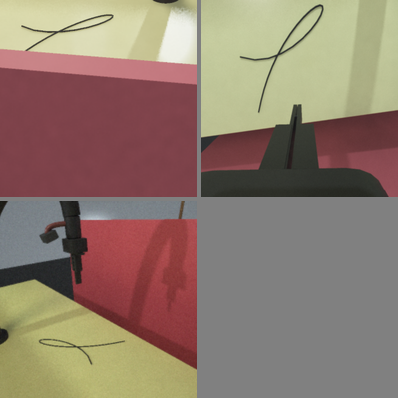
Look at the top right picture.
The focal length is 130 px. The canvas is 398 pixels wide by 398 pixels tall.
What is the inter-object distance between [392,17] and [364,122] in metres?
0.74

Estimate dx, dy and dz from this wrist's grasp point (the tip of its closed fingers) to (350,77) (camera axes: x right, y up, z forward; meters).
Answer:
(0.132, 0.070, 0.182)

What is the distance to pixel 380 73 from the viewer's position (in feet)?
1.08

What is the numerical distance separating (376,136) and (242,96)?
2.428 ft

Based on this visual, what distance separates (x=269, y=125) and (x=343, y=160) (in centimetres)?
44.6

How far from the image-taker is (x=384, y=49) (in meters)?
0.31

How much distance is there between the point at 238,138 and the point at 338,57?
0.97 m

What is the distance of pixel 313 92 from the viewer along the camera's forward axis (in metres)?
0.36

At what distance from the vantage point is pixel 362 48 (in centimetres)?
31.3

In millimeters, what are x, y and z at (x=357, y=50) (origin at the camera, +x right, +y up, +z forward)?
(138, 115, 315)

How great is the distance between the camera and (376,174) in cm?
54.8

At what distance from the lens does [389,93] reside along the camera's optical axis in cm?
34.7

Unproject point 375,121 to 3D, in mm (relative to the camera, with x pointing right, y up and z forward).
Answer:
(510, -156, 881)

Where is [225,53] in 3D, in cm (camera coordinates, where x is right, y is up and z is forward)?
(-18.3, 11.3, 33.9)

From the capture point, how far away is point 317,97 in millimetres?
365

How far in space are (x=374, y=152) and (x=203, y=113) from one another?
0.74m

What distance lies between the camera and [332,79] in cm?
34.4

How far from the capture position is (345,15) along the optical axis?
292 mm

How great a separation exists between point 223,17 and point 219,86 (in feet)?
0.56
